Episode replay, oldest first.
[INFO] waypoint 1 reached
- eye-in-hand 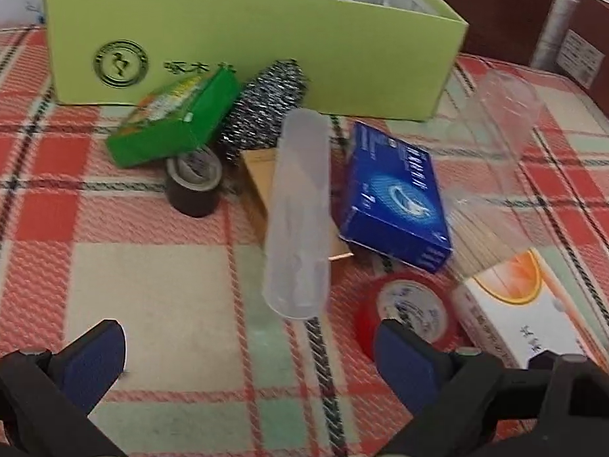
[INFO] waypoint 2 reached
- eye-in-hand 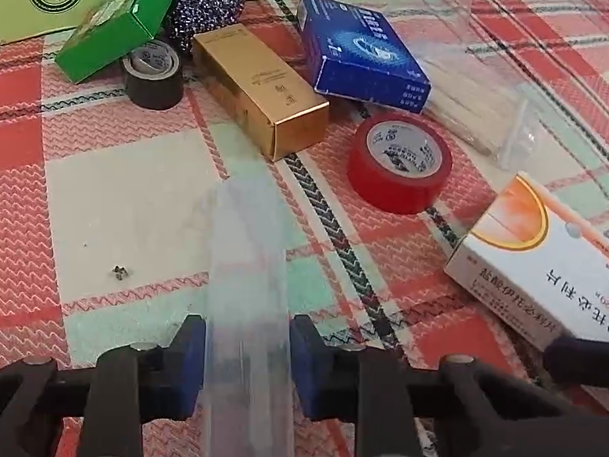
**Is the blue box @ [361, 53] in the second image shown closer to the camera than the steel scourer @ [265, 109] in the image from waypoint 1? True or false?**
true

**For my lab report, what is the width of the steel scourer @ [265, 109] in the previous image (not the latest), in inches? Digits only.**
1.2

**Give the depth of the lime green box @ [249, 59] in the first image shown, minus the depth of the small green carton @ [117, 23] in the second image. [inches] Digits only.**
3.1

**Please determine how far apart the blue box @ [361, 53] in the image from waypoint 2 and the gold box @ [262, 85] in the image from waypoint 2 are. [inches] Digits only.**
2.0

